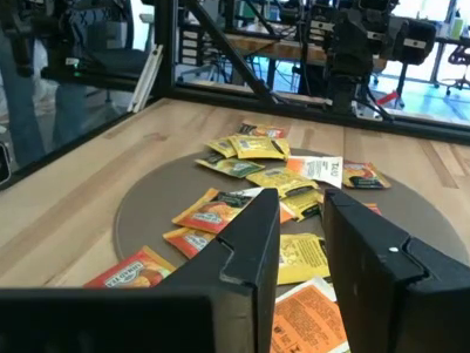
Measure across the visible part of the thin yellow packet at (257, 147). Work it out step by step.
Actual size ≈ 8.5 cm
Edge pixels: (233, 147), (288, 147)
Size in the image = 288 - 233 = 55 px
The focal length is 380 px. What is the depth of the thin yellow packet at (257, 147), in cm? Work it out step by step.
Depth = focal length * actual size / size in the image = 380 * 8.5 / 55 = 58.7 cm
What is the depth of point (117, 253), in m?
0.339
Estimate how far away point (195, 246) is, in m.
0.355
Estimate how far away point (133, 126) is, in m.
0.627
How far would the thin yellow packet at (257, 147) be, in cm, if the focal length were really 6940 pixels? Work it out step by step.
Depth = focal length * actual size / size in the image = 6940 * 8.5 / 55 = 1072.5 cm
